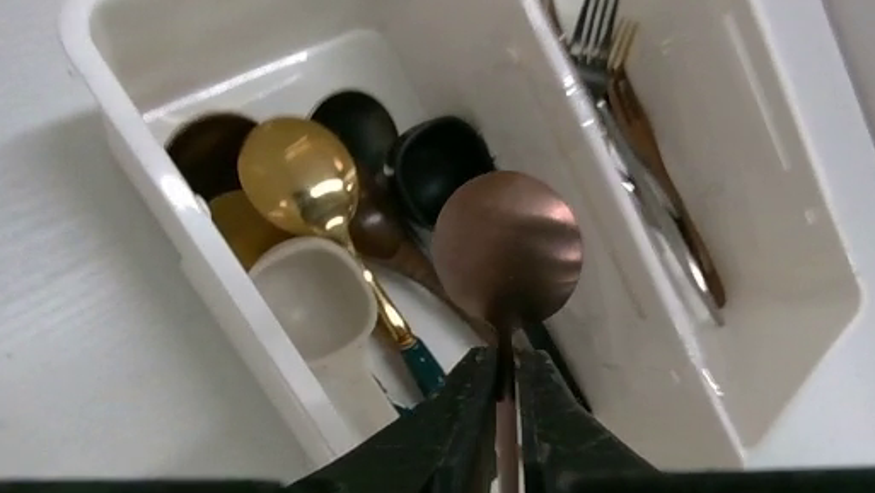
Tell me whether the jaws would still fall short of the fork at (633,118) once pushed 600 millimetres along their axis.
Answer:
no
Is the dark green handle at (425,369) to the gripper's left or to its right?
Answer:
left
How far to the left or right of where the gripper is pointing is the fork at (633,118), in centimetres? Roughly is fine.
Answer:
right 7 centimetres
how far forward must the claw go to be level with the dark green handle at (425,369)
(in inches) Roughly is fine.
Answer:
around 3 inches
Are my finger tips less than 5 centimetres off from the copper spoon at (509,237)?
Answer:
yes
